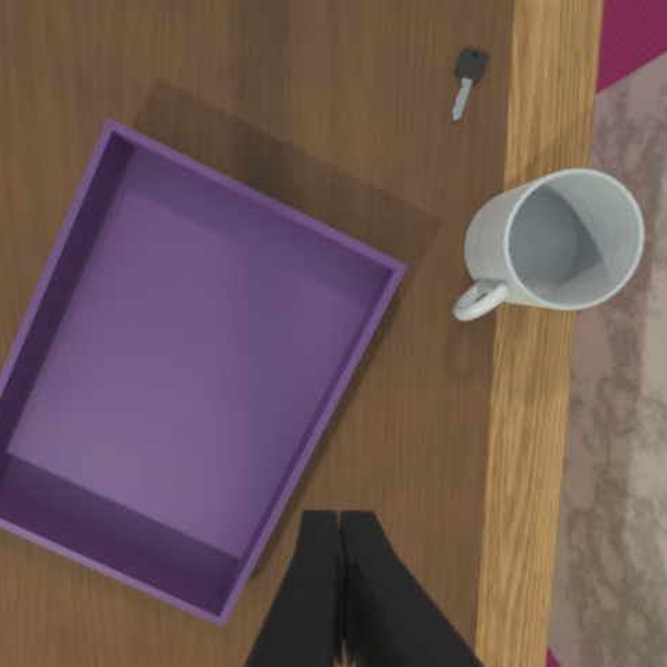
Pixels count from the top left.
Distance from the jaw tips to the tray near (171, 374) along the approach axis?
The tray near (171, 374) is 27.7 centimetres ahead.
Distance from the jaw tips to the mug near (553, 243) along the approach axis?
The mug near (553, 243) is 27.6 centimetres ahead.
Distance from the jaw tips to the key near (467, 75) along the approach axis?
The key near (467, 75) is 27.6 centimetres ahead.
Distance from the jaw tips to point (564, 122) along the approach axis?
Point (564, 122) is 28.1 centimetres ahead.
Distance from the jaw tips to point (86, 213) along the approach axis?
Point (86, 213) is 25.3 centimetres ahead.
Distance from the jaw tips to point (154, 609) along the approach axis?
Point (154, 609) is 28.1 centimetres ahead.
